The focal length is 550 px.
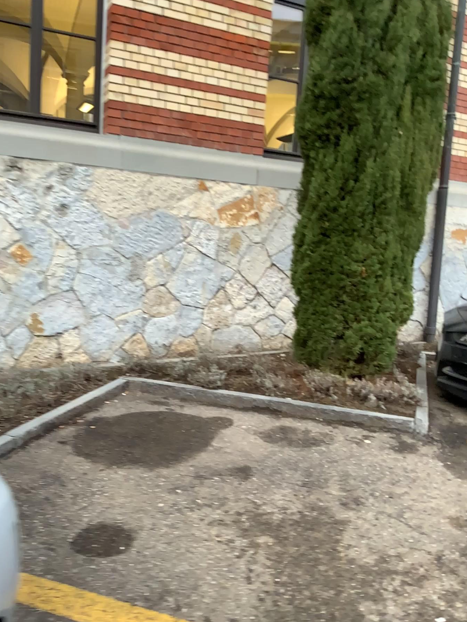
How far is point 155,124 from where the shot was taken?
15.9ft

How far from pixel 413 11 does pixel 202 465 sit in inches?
133

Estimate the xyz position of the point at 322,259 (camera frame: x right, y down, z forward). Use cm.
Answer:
(66, -38, 410)

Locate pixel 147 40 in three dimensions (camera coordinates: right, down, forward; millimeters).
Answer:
(-751, -2364, 4766)

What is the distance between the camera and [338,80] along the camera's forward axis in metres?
3.90

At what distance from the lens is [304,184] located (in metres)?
4.18

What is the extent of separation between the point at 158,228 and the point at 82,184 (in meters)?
0.75

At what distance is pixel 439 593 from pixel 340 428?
1.68 metres

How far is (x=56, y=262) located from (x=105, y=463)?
209 centimetres

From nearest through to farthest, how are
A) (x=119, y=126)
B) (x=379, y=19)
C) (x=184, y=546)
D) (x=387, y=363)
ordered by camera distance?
(x=184, y=546) < (x=379, y=19) < (x=387, y=363) < (x=119, y=126)

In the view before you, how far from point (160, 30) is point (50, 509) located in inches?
160

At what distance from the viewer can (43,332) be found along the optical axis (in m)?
4.60

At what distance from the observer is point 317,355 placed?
4.30 m

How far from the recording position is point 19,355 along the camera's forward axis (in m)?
4.40

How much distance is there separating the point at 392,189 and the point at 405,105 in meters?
0.59

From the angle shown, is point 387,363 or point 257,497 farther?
point 387,363

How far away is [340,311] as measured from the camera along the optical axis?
414 centimetres

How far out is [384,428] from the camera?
379 centimetres

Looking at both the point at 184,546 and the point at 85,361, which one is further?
the point at 85,361

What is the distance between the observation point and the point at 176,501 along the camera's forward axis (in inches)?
107

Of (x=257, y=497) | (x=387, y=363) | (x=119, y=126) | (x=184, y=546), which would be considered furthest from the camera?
(x=119, y=126)

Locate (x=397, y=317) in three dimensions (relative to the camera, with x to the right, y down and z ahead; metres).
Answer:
(1.26, 0.05, 4.22)
